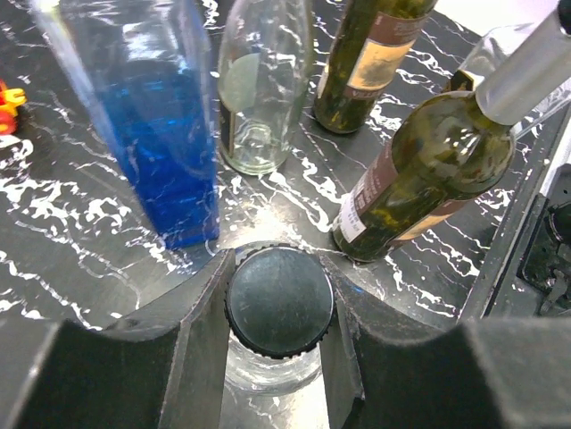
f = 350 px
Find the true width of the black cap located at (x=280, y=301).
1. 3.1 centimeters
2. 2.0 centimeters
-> 1
